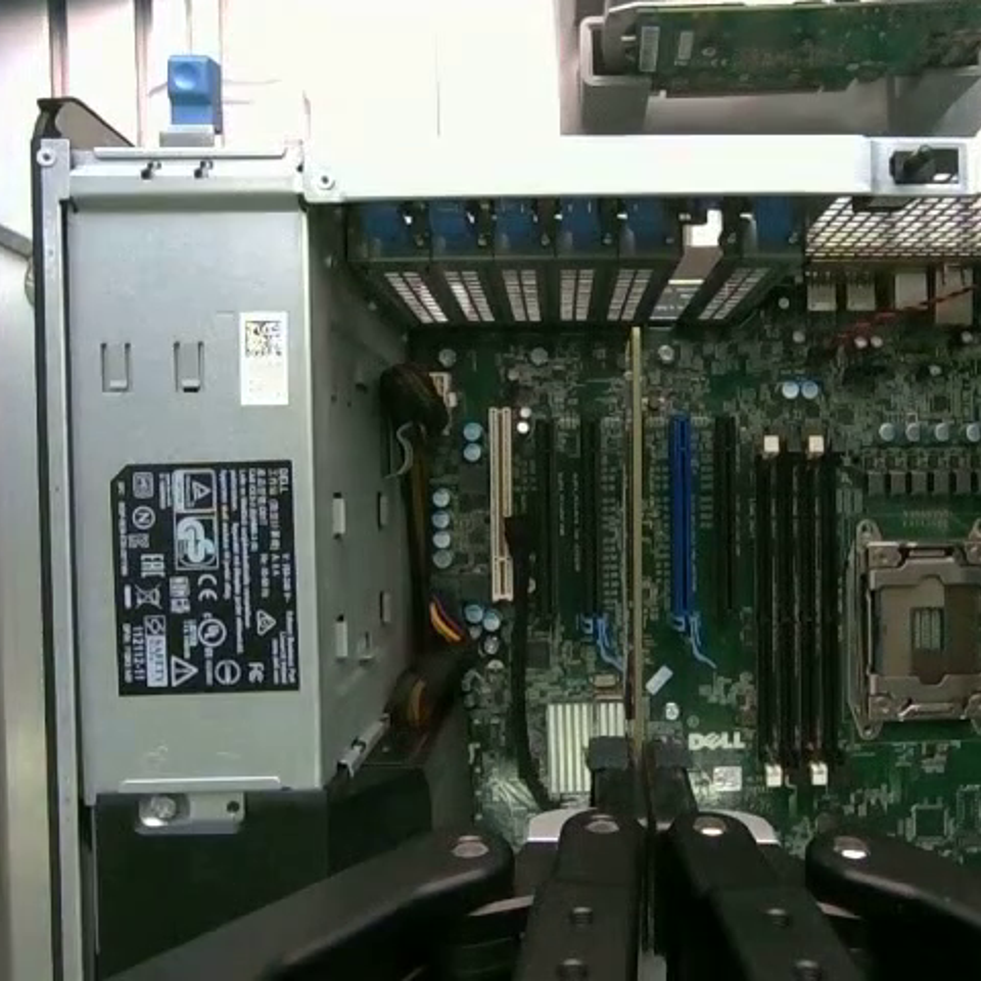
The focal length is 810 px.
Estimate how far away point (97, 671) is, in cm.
22.3
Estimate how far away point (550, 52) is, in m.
0.385
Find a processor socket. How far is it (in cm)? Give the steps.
Pixel: (926, 601)
Endpoints: (924, 542), (929, 720)
Size in pixels = √((929 − 924)² + (720 − 542)²) = 178 px
Real size ≈ 8.4 cm
Depth = focal length × real size / size in pixels = 810 × 8.4 / 178 = 38.2 cm
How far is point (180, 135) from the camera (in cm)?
22.5
